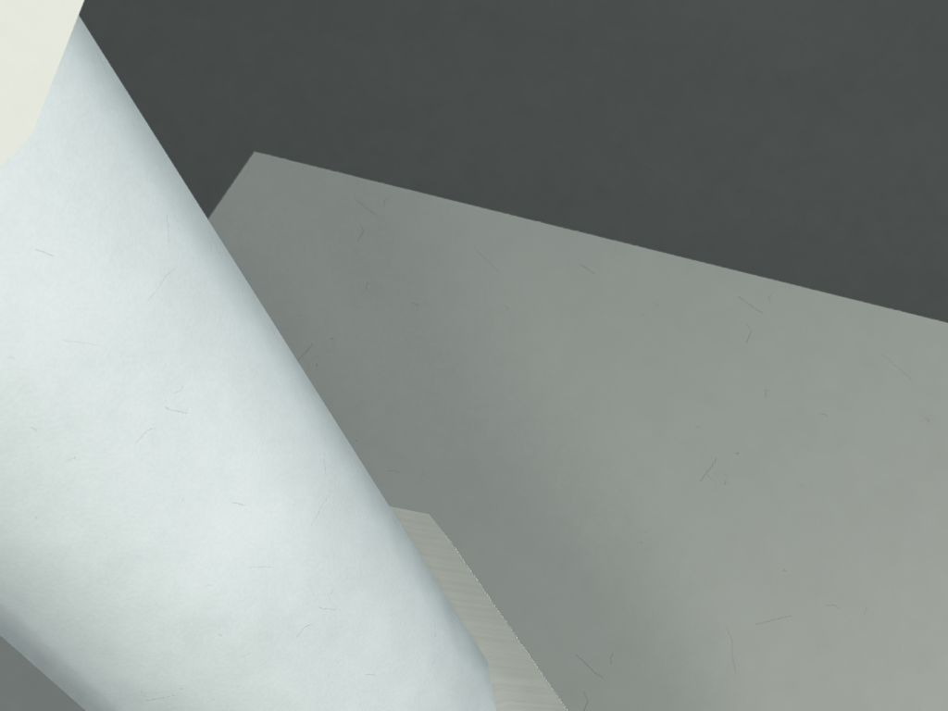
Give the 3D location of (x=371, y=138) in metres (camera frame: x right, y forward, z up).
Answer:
(-0.100, 1.780, 0.212)

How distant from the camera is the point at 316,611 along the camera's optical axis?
0.379 metres

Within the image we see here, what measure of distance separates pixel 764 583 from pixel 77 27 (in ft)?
1.580

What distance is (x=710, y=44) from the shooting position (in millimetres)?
1805

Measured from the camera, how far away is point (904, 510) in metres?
0.727

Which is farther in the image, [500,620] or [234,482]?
[500,620]

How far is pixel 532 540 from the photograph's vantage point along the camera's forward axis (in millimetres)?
740

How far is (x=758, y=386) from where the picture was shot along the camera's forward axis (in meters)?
0.774

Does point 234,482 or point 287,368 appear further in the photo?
point 287,368

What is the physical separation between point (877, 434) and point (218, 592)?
455 millimetres

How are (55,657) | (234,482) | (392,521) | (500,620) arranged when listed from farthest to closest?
(500,620) → (392,521) → (55,657) → (234,482)

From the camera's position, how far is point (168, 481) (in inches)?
12.73

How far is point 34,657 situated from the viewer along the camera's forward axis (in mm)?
373

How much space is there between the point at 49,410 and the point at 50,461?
1.3 centimetres

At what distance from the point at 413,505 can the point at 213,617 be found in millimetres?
403

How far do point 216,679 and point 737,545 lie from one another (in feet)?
1.273

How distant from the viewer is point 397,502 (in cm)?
75.9

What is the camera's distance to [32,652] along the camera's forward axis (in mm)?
368

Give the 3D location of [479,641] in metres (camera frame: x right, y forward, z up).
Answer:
(0.001, 0.507, -0.079)

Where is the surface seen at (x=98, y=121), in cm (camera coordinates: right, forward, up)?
(-5.9, 28.5, 3.6)

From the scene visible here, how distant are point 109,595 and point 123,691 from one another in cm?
4.3

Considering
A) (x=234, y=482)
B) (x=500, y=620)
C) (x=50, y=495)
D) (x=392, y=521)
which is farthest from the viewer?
(x=500, y=620)
